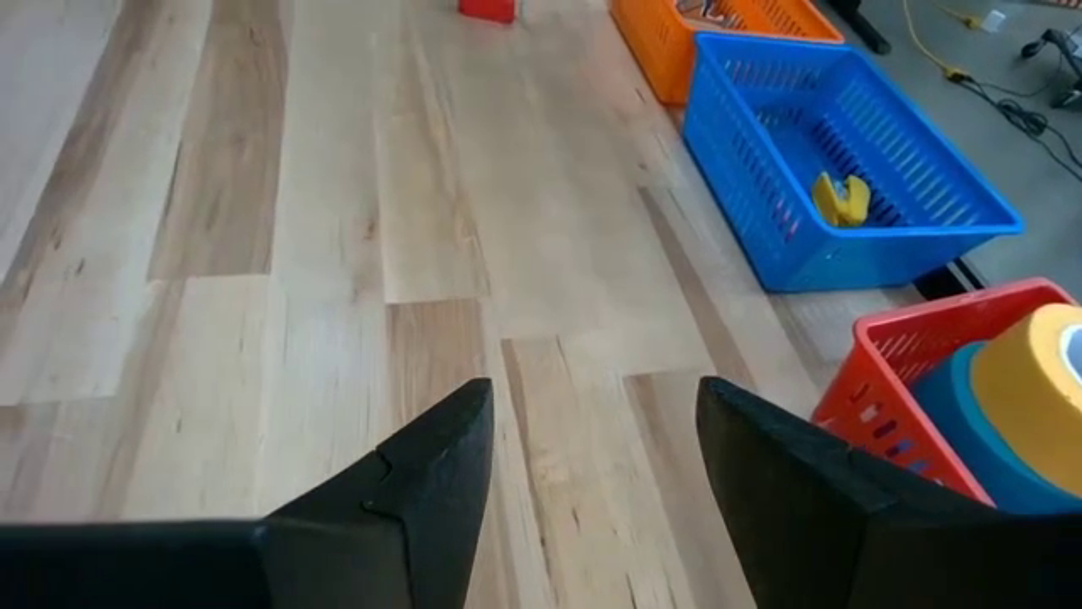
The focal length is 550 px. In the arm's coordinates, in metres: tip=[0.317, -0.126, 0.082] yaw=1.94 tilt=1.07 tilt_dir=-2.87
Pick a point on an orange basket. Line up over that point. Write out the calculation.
Orange basket: at (655, 31)
Where the gripper would land: (534, 539)
Error right in the image ≈ 0.063 m
Error up in the image ≈ 0.295 m
Image right, in the arm's axes = (cos(yaw), sin(yaw)) = (cos(1.94), sin(1.94)) = (-0.361, 0.933)
Image up, in the arm's axes = (-sin(yaw), cos(yaw)) = (-0.933, -0.361)
Move = error right × image right + error up × image up = 0.063 × (-0.361, 0.933) + 0.295 × (-0.933, -0.361) = (-0.298, -0.048) m
Target = tip + move = (0.317, -0.126) + (-0.298, -0.048) = (0.019, -0.174) m
Distance to move = √((-0.298)² + (-0.048)²) = 0.302 m
Lined up before the move (within 0.02 m)? 0.302 ≥ 0.02, so no
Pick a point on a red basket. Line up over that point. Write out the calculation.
Red basket: at (869, 413)
Where the gripper would land: (534, 539)
Error right in the image ≈ 0.112 m
Error up in the image ≈ 0.037 m
Image right, in the arm's axes = (cos(yaw), sin(yaw)) = (cos(1.94), sin(1.94)) = (-0.361, 0.933)
Image up, in the arm's axes = (-sin(yaw), cos(yaw)) = (-0.933, -0.361)
Move = error right × image right + error up × image up = 0.112 × (-0.361, 0.933) + 0.037 × (-0.933, -0.361) = (-0.075, 0.091) m
Target = tip + move = (0.317, -0.126) + (-0.075, 0.091) = (0.242, -0.035) m
Distance to move = √((-0.075)² + 0.091²) = 0.118 m
Lined up before the move (within 0.02 m)? 0.118 ≥ 0.02, so no
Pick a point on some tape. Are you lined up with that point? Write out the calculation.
Tape: at (1027, 364)
Where the gripper would land: (534, 539)
Error right in the image ≈ 0.144 m
Error up in the image ≈ 0.039 m
Image right, in the arm's axes = (cos(yaw), sin(yaw)) = (cos(1.94), sin(1.94)) = (-0.361, 0.933)
Image up, in the arm's axes = (-sin(yaw), cos(yaw)) = (-0.933, -0.361)
Move = error right × image right + error up × image up = 0.144 × (-0.361, 0.933) + 0.039 × (-0.933, -0.361) = (-0.088, 0.120) m
Target = tip + move = (0.317, -0.126) + (-0.088, 0.120) = (0.229, -0.006) m
Distance to move = √((-0.088)² + 0.120²) = 0.149 m
Lined up (within 0.02 m)? 0.149 ≥ 0.02, so no
